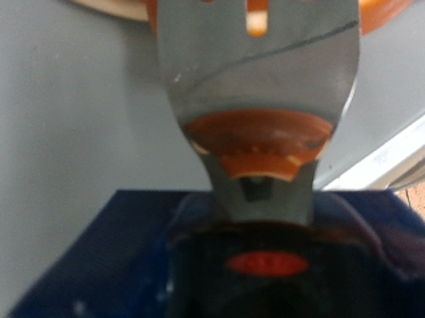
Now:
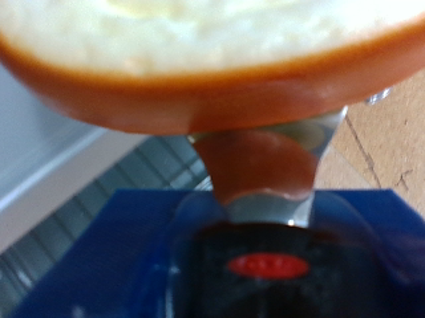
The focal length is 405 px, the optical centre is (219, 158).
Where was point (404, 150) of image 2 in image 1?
out of view
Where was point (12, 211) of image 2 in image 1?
out of view
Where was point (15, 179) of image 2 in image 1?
out of view
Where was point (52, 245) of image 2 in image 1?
out of view
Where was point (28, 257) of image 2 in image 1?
out of view
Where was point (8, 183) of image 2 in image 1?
out of view
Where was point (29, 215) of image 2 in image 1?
out of view
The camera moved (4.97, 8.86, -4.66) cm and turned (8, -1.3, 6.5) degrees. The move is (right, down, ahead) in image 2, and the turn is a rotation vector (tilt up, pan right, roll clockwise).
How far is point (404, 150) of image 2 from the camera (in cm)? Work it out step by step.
Same point in image 1: out of view, so can't triangulate
Estimated depth ≈ 42.0 cm
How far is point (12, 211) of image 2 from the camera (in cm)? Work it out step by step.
Same point in image 1: out of view, so can't triangulate
Estimated depth ≈ 17.4 cm
